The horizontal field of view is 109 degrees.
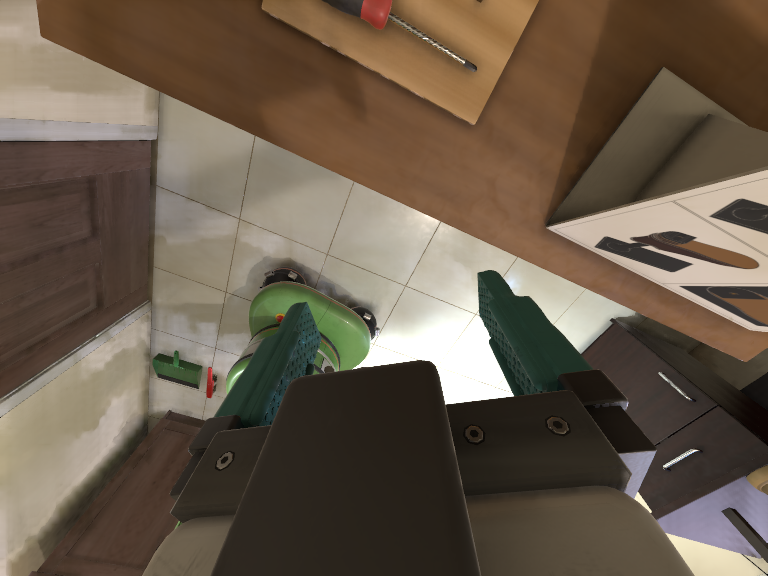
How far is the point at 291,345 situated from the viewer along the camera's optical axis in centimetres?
12.5

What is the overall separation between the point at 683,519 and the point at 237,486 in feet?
5.130

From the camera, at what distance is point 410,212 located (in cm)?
116.8

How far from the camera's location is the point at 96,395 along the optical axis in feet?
4.178

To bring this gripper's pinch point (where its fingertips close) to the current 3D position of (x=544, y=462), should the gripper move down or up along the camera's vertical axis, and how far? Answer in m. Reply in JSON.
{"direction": "down", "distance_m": 0.023}

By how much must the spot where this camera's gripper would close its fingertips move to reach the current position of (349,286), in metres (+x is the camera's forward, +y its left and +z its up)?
(1.187, 0.175, 0.019)

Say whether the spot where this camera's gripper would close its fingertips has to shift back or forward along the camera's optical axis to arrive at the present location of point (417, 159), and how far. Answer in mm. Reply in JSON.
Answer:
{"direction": "forward", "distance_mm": 187}

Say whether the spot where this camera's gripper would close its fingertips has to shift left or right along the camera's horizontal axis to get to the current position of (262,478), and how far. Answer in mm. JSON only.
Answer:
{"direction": "left", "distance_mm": 23}

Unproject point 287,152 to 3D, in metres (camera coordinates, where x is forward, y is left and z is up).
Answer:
(1.065, 0.375, 0.527)

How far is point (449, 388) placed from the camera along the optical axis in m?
1.673

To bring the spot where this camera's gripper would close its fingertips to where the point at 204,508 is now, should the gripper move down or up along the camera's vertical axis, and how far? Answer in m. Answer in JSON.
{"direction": "down", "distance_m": 0.036}

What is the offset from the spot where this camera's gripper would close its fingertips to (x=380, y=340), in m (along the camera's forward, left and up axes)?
(1.345, 0.025, -0.277)

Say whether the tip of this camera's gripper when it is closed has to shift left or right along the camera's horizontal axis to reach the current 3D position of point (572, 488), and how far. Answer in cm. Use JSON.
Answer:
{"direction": "right", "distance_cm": 2.9}

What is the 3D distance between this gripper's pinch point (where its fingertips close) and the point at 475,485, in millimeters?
109

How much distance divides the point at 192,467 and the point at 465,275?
4.292ft

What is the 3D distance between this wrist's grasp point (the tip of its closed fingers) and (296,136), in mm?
288

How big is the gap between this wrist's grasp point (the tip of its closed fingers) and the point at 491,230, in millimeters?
287

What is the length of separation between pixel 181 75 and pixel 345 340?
986mm

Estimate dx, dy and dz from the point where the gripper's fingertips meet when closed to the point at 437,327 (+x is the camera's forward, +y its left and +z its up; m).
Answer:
(1.297, -0.279, -0.198)

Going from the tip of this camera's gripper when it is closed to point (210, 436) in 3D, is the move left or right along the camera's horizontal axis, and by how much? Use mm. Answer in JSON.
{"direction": "left", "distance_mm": 60}
